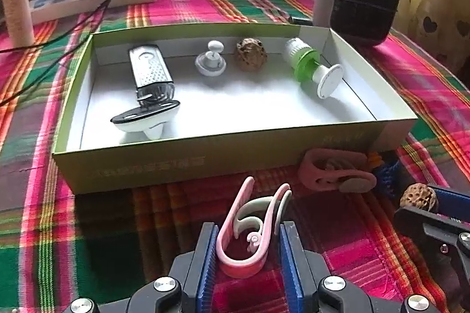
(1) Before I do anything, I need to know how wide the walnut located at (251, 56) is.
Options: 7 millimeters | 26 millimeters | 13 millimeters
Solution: 26 millimeters
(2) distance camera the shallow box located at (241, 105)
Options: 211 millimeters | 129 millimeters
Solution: 211 millimeters
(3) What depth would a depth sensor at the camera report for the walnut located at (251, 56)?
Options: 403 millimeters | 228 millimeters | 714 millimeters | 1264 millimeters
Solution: 228 millimeters
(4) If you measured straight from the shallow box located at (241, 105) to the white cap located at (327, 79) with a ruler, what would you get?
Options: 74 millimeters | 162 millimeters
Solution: 74 millimeters
